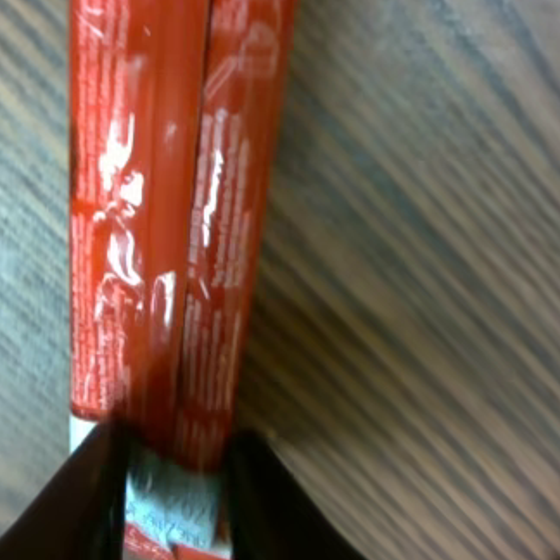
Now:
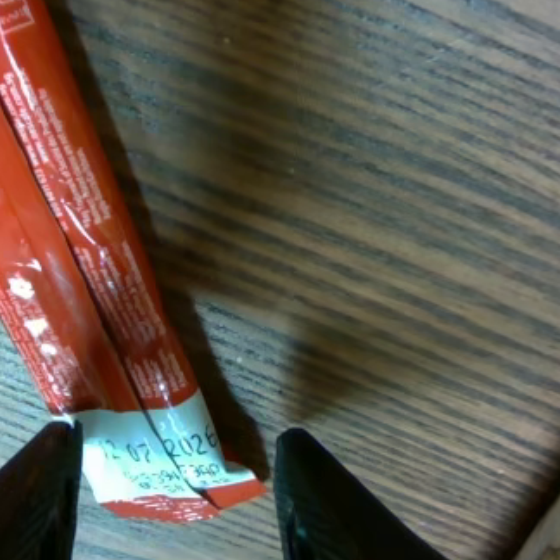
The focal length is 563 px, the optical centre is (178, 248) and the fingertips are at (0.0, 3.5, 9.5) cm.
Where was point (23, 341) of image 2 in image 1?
[85, 343]
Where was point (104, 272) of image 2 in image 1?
[205, 331]
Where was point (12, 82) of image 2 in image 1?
[222, 120]
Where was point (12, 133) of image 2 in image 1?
[192, 166]
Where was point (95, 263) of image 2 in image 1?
[201, 318]
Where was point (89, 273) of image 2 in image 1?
[189, 324]
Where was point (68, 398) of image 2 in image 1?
[101, 409]
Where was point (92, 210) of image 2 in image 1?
[227, 272]
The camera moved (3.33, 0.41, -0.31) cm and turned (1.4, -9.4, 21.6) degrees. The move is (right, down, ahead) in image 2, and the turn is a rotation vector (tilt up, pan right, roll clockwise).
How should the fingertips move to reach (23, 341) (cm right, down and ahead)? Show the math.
In image 1: (85, 343)
Lens distortion: small
Corrected for the turn = (85, 343) rotated by (-1.4, 9.4, -21.6) degrees = (220, 366)
Shift in x = 220 - 23 = 197 px
Pixels from centre = 220 - 178 = 42 px
Depth = (focal length · move right - pixels from centre · move ahead) / shift = (563 · 3.33 - 42 · (-0.31)) / 197 = (1874.79 - (-13.02)) / 197 = 1887.81 / 197 = 9.6 cm
Right of the camera = (x - centre x) · depth / focal length = (23 - 178) · 9.6 / 563 = -2.6 cm
Down from the camera = (y - centre y) · depth / focal length = (341 - 248) · 9.6 / 563 = 1.6 cm
From the fingertips = (right, down, depth) - fingertips = (-2.6, 1.6, 9.6) - (0.0, 3.5, 9.5) = (-2.6, -1.9, 0.1) cm
Between the fingers? maybe
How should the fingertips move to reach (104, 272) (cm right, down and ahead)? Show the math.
In image 1: (205, 331)
Lens distortion: small
Corrected for the turn = (205, 331) rotated by (-1.4, 9.4, -21.6) degrees = (330, 313)
Shift in x = 330 - 104 = 226 px
Pixels from centre = 330 - 178 = 152 px
Depth = (focal length · move right - pixels from centre · move ahead) / shift = (563 · 3.33 - 152 · (-0.31)) / 226 = (1874.79 - (-47.12)) / 226 = 1921.91 / 226 = 8.5 cm
Right of the camera = (x - centre x) · depth / focal length = (104 - 178) · 8.5 / 563 = -1.1 cm
Down from the camera = (y - centre y) · depth / focal length = (272 - 248) · 8.5 / 563 = 0.4 cm
From the fingertips = (right, down, depth) - fingertips = (-1.1, 0.4, 8.5) - (0.0, 3.5, 9.5) = (-1.1, -3.1, -1.0) cm
Between the fingers? no
